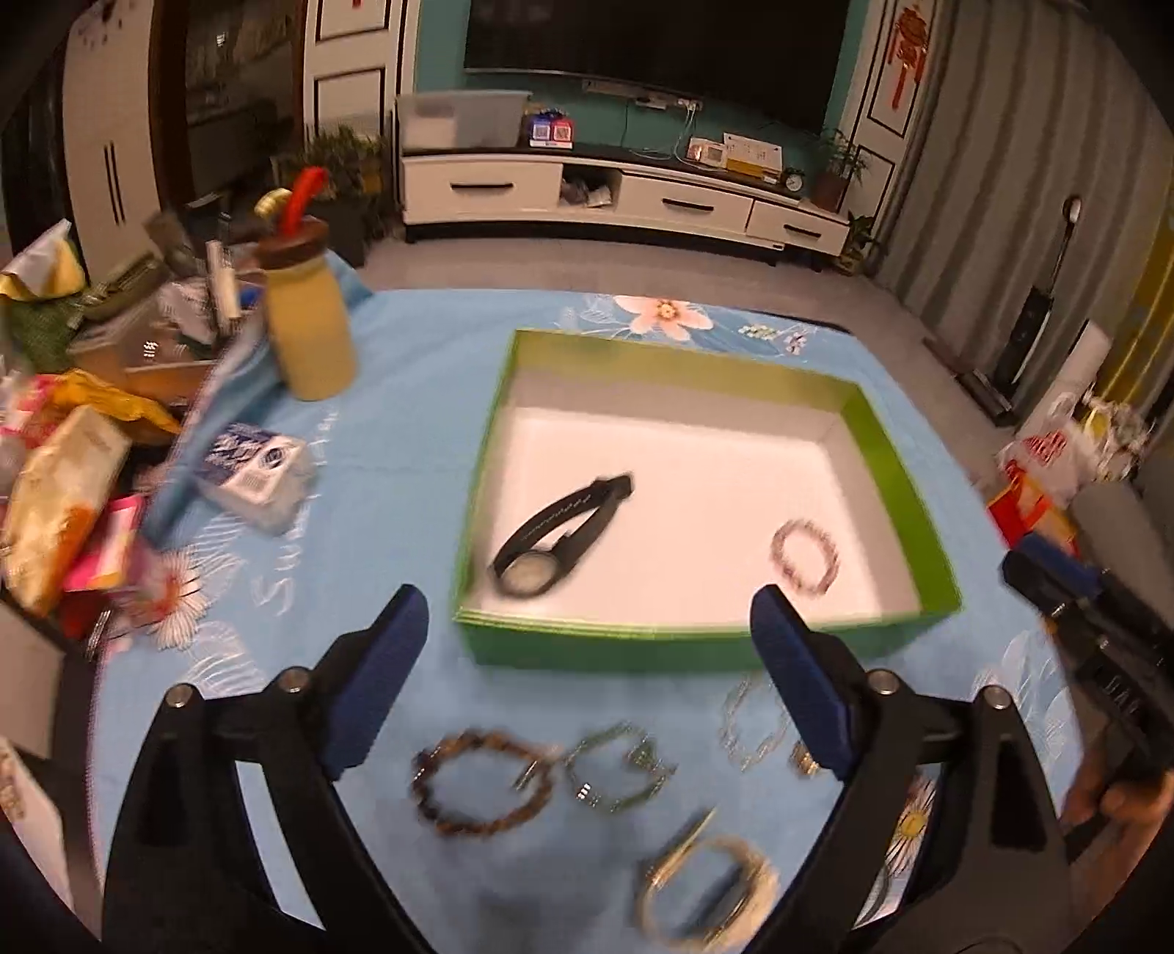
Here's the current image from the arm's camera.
What is the direct line distance between the yellow bottle at <303, 296> and the green box at <596, 382>? 233 mm.
Does the black watch measure wider than 60 mm across? No.
How far off is the black watch from whoever took this picture? 229 mm.
What's the depth to the green box? 325 mm.
